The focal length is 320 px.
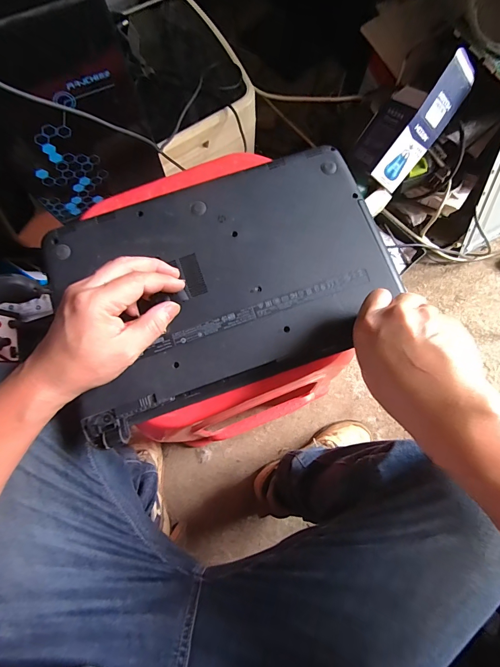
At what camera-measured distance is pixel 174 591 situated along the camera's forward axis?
340 mm

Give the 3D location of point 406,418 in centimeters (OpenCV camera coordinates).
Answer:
(11.4, 6.1, 23.4)

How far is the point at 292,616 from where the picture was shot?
311 mm

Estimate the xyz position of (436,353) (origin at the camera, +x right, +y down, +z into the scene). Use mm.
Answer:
(130, 14, 224)

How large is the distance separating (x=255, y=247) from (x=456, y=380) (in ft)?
0.695

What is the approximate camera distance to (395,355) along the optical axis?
0.234 meters

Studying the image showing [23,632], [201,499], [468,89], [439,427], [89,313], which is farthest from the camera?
[201,499]

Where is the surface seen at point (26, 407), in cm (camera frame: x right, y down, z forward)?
(-17.1, 5.6, 24.6)

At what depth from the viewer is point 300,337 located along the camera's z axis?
315mm

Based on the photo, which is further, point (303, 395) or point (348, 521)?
point (303, 395)

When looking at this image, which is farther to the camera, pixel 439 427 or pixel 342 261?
pixel 342 261

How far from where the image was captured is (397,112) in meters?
0.544

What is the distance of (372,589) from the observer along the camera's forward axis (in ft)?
0.985

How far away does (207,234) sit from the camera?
330 mm

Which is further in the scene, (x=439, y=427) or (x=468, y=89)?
(x=468, y=89)

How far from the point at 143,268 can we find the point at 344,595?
14.13 inches

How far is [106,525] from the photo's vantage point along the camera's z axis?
0.340 metres

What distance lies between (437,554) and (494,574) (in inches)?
1.75

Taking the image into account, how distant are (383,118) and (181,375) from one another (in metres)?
0.571

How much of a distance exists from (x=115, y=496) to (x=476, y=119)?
872mm

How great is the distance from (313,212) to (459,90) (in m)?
0.420

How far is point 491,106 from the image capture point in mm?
599

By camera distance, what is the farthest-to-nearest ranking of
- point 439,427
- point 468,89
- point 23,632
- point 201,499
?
point 201,499, point 468,89, point 23,632, point 439,427
